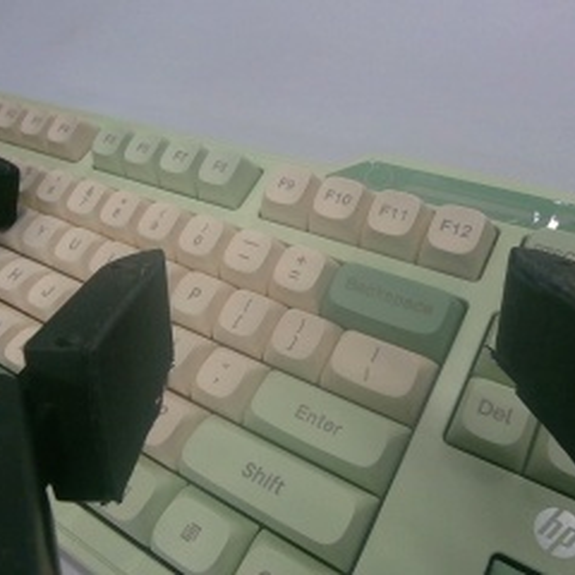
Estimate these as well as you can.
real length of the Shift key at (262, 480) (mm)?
48 mm
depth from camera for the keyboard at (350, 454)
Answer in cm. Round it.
12 cm
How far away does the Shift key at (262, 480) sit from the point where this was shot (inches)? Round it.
5 in
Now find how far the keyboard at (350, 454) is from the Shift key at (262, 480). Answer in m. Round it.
0.02 m
